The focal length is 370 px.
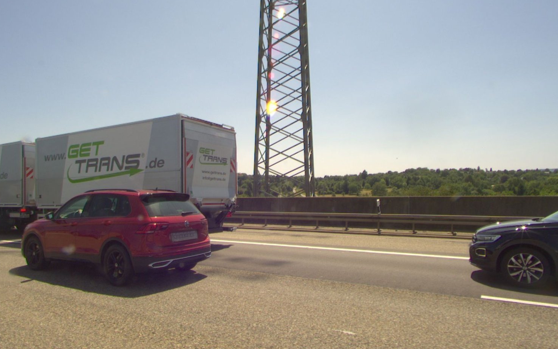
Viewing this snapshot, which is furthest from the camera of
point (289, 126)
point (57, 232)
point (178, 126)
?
point (289, 126)

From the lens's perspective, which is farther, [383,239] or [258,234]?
[258,234]

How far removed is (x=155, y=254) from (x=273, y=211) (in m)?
12.9

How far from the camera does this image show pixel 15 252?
961 cm

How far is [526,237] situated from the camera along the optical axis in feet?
20.5

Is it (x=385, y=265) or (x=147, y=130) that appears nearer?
(x=385, y=265)

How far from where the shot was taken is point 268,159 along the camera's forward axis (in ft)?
143

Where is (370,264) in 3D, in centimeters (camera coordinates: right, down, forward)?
(204, 194, 838)

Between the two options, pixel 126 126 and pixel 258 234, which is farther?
pixel 258 234

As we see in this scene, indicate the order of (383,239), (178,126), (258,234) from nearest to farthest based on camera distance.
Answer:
1. (178,126)
2. (383,239)
3. (258,234)

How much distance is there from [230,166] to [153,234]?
6.23m

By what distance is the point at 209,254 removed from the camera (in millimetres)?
7063

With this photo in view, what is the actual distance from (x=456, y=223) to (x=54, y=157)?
14.6 metres

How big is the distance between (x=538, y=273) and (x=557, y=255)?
1.48 feet

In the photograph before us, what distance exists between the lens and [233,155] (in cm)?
1179

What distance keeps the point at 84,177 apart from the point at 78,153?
2.75 feet

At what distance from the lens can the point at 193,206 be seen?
23.2 feet

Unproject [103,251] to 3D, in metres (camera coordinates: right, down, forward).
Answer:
(-3.11, 1.30, 6.30)

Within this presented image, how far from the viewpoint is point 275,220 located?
1851 centimetres

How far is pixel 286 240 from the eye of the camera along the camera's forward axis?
12974 millimetres

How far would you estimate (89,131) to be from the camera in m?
11.9

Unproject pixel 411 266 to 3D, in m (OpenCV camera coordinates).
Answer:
(2.85, 1.92, 8.10)

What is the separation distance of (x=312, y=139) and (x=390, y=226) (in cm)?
3339
